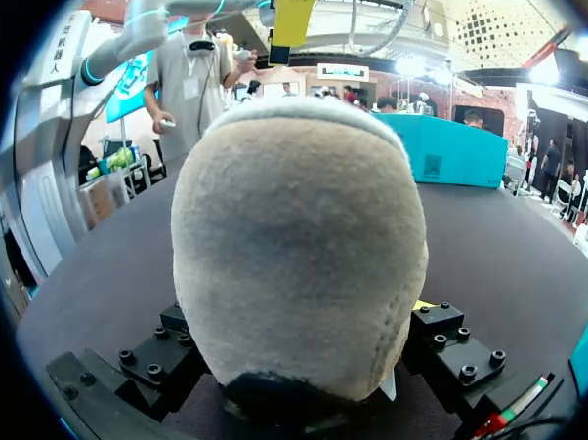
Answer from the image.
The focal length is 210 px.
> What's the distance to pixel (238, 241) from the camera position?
4.5 cm
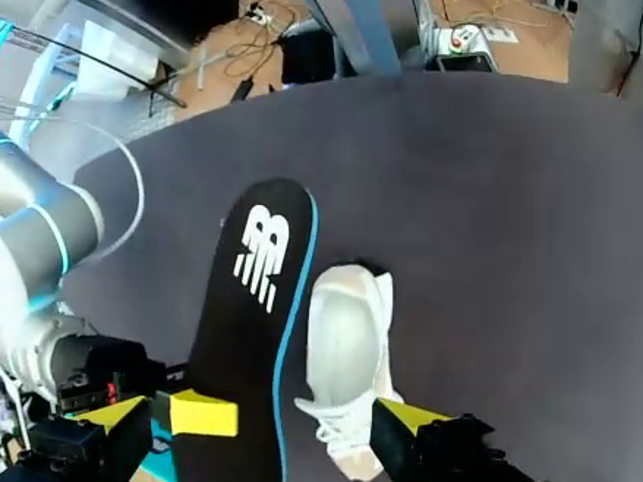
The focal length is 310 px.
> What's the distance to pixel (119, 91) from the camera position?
163.3 cm
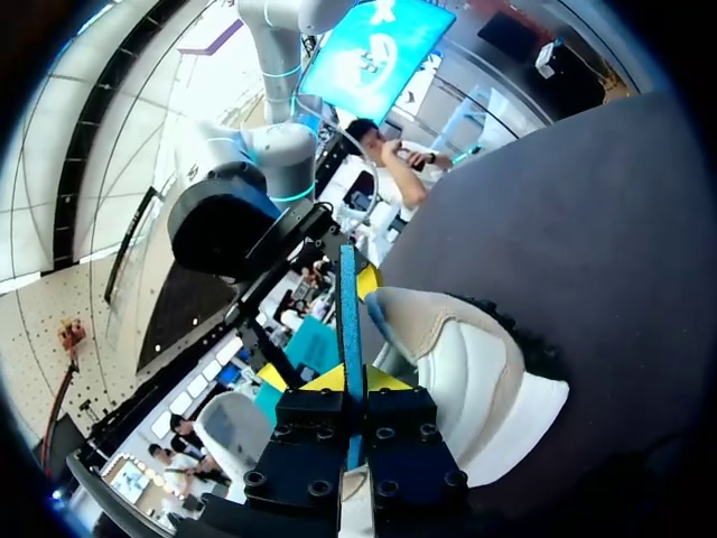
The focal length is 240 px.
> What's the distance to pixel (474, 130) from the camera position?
236.1 cm
